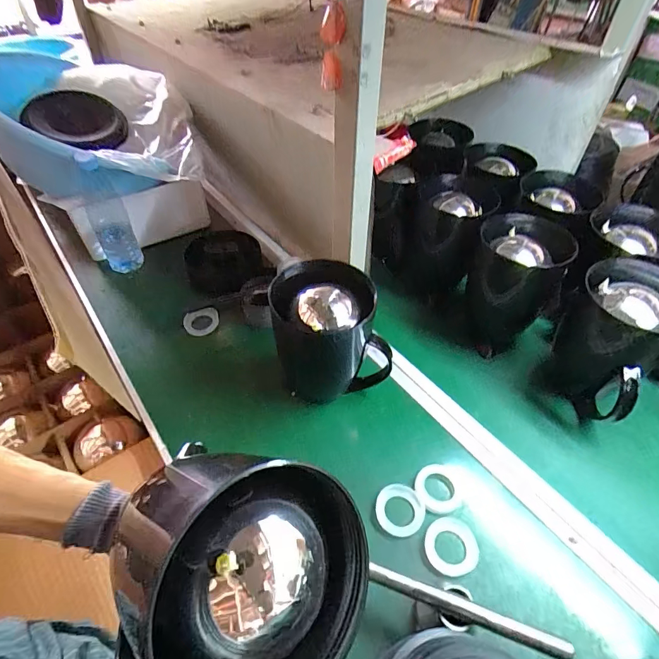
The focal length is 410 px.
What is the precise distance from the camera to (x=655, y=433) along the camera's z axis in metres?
0.587

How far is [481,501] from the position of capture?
1.764ft

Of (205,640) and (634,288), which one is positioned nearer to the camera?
(205,640)

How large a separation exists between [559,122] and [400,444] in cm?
69.1

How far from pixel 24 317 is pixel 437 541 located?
945 millimetres

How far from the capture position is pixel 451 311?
698 millimetres

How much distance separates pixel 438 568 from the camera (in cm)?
46.7

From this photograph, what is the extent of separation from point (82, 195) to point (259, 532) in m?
0.727

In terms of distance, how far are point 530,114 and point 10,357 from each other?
1080mm

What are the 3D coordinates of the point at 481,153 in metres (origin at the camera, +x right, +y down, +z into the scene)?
(0.299, -0.346, 0.808)

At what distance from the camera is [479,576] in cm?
45.7

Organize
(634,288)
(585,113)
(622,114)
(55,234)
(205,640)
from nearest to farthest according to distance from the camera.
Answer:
(205,640)
(634,288)
(585,113)
(55,234)
(622,114)

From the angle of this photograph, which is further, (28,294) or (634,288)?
(28,294)

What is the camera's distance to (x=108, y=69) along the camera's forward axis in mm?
1017

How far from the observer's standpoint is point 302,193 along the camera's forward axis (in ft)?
2.917

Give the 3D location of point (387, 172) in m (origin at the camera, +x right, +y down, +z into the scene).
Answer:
(0.114, -0.305, 0.803)

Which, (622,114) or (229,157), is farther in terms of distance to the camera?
(622,114)

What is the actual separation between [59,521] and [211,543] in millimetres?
199

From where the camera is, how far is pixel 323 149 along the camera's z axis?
2.272 feet

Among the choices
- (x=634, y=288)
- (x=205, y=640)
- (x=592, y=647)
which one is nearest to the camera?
(x=205, y=640)

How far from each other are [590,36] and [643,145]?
0.378m

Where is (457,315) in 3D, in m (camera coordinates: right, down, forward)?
(0.215, -0.023, 0.690)

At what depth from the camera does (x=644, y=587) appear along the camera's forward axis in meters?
0.451
